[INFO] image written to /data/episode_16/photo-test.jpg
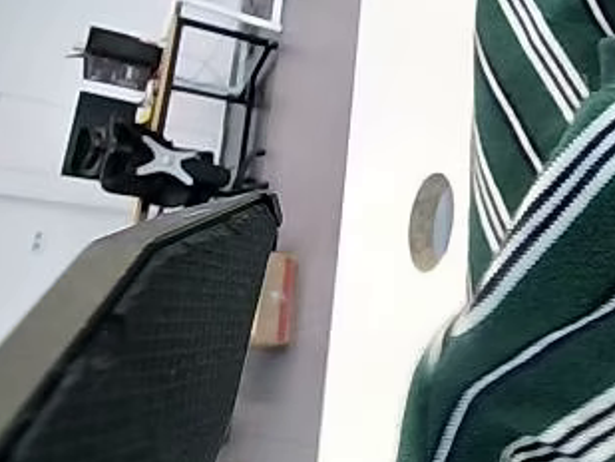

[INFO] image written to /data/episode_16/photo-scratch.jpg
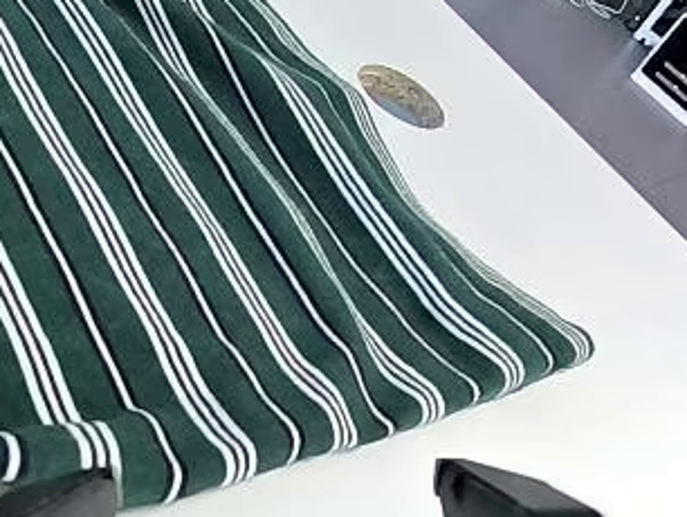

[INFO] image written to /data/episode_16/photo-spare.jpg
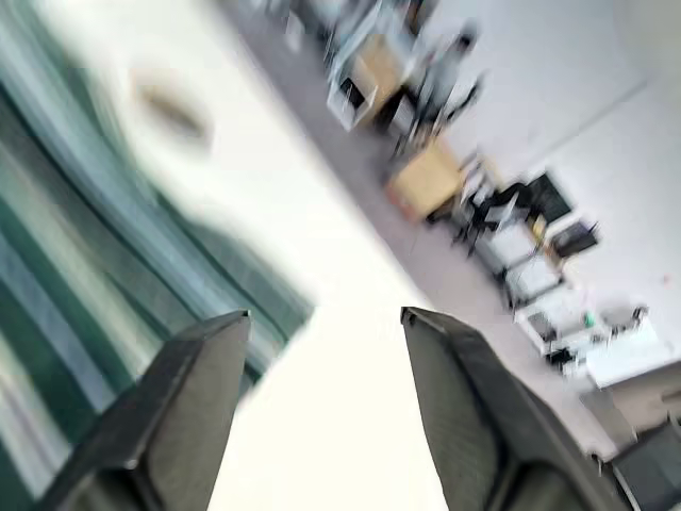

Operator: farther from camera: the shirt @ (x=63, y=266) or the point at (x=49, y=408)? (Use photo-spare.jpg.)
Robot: shirt @ (x=63, y=266)
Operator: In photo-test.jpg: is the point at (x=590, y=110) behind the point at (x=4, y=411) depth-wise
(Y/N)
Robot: Y
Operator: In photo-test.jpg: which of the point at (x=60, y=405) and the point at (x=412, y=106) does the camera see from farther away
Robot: point at (x=412, y=106)
